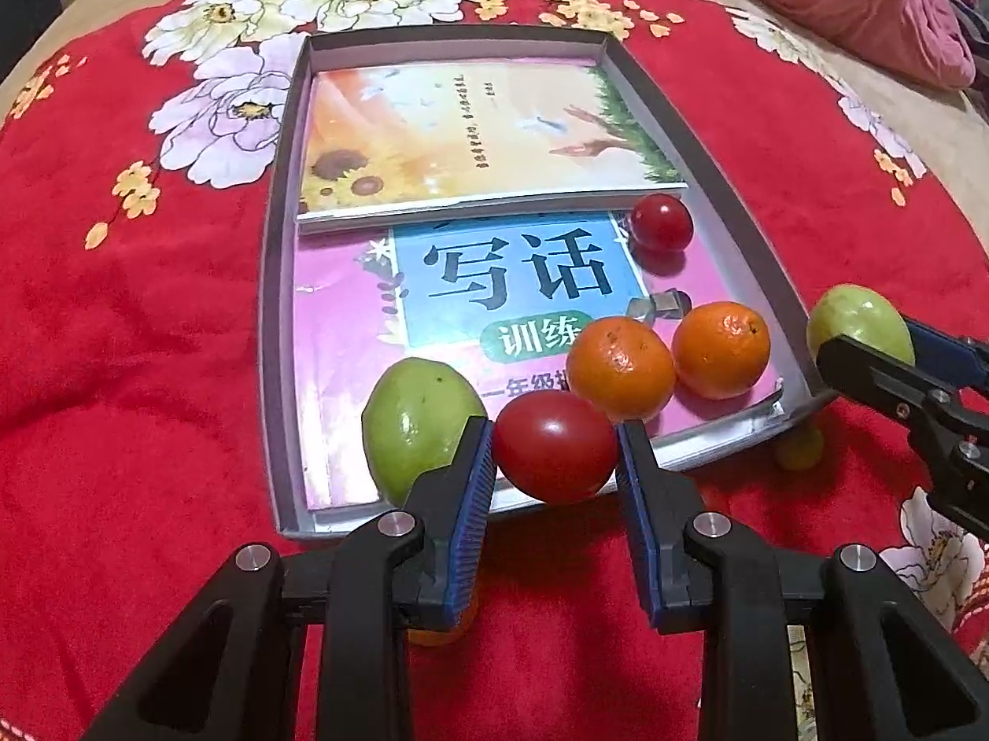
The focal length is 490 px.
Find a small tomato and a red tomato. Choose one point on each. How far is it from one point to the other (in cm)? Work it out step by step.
Small tomato: pixel (661, 223), depth ~ 23.0 cm
Red tomato: pixel (556, 447), depth ~ 10.7 cm
Difference in the image plane ~ 8.8 cm
Depth difference = 23.0 - 10.7 = 12.3 cm
Straight-line distance = sqrt(difference in the image plane**2 + depth difference**2) = sqrt(8.8**2 + 12.3**2) = 15.1 cm
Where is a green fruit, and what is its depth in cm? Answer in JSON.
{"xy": [413, 426], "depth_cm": 13.7}
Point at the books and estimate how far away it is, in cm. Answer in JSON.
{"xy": [476, 147], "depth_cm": 25.2}
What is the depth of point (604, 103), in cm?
30.5
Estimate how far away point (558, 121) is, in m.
0.281
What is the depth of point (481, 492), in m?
0.098
